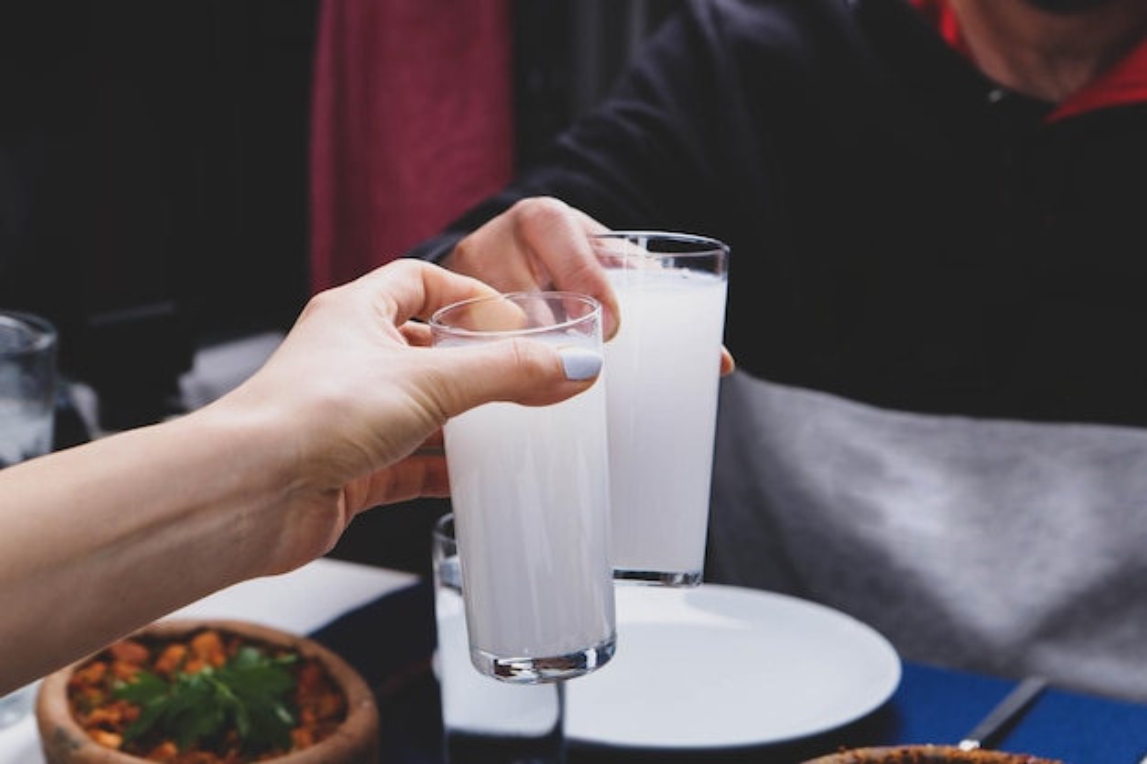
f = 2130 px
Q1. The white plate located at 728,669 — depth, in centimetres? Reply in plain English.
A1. The white plate located at 728,669 is at a depth of 109.9 centimetres.

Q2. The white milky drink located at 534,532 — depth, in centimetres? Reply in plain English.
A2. The white milky drink located at 534,532 is at a depth of 81.6 centimetres.

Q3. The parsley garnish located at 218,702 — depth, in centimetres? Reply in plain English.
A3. The parsley garnish located at 218,702 is at a depth of 92.3 centimetres.

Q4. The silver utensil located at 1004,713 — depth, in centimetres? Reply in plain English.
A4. The silver utensil located at 1004,713 is at a depth of 103.1 centimetres.

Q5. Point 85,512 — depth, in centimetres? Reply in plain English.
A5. Point 85,512 is at a depth of 76.4 centimetres.

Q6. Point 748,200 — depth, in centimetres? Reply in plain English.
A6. Point 748,200 is at a depth of 145.1 centimetres.

